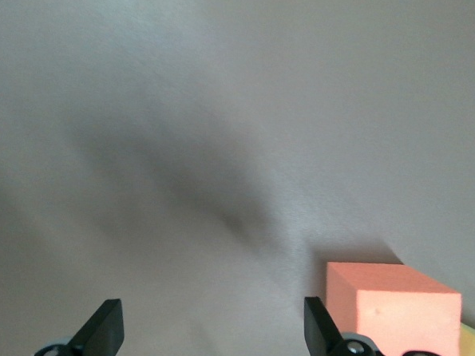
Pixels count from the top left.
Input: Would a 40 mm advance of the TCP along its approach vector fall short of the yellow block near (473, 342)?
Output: No
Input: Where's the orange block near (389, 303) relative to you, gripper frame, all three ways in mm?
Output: 99 mm to the right / 6 mm down / 8 mm forward
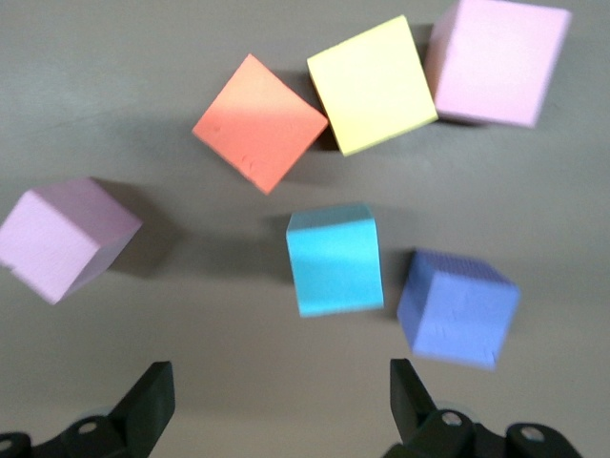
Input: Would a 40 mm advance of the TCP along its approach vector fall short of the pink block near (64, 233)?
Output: Yes
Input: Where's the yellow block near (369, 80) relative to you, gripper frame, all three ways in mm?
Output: 48 mm to the right / 140 mm up / 67 mm forward
